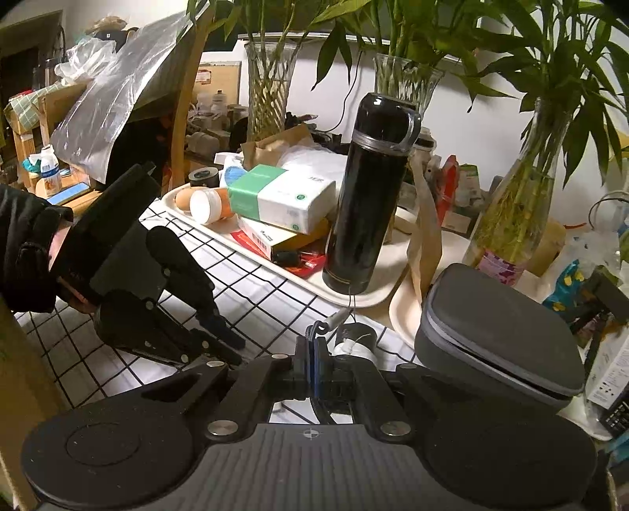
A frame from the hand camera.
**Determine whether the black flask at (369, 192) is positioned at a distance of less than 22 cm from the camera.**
no

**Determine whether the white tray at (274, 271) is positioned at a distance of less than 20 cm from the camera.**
no

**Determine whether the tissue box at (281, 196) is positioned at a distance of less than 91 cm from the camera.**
yes

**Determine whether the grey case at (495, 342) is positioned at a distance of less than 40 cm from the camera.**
yes

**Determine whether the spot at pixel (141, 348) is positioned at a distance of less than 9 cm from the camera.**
no

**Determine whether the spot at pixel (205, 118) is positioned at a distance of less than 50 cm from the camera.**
no

